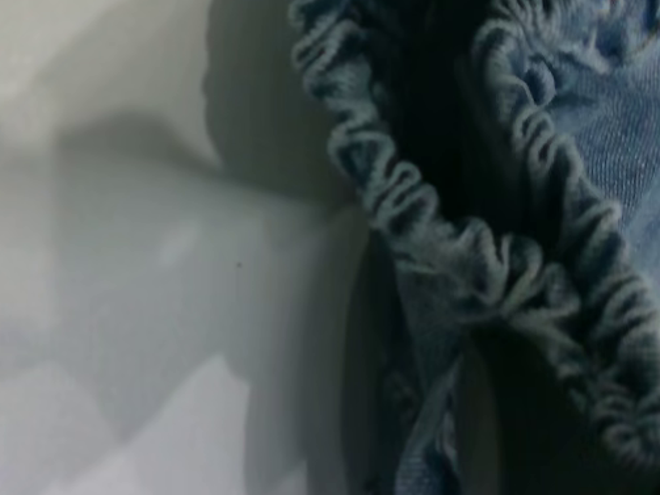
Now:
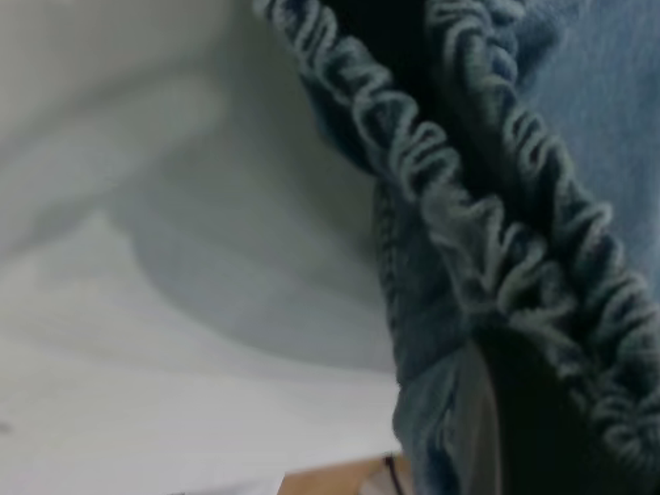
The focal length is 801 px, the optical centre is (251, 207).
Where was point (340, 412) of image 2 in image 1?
out of view
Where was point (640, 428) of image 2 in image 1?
on the gripper
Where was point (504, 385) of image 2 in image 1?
on the gripper
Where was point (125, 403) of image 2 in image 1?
out of view
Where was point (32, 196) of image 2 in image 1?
out of view
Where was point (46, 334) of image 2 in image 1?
out of view
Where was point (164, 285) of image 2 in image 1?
out of view
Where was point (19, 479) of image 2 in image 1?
out of view
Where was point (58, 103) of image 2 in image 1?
out of view
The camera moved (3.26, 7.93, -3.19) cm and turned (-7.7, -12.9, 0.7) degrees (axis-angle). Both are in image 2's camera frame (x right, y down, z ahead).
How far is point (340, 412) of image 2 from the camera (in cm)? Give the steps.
Match in image 1: out of view, so can't triangulate
Depth ≈ 30.6 cm
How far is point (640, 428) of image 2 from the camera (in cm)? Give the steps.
Match in image 1: it moves with the camera, so can't triangulate
Depth ≈ 9.8 cm
